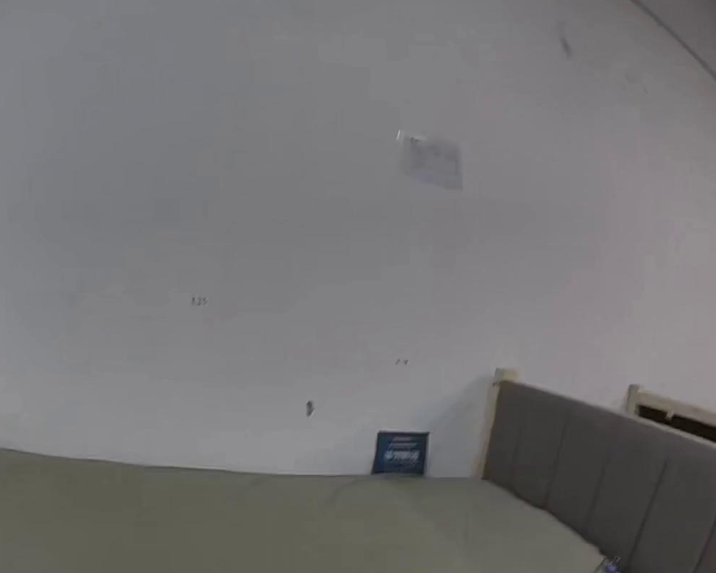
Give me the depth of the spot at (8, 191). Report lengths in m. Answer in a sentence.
As far as I can tell, the spot at (8, 191) is 0.906 m from the camera.

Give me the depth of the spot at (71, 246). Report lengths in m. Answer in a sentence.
As far as I can tell, the spot at (71, 246) is 0.958 m from the camera.

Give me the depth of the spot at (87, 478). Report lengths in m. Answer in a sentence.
As far as I can tell, the spot at (87, 478) is 0.752 m from the camera.

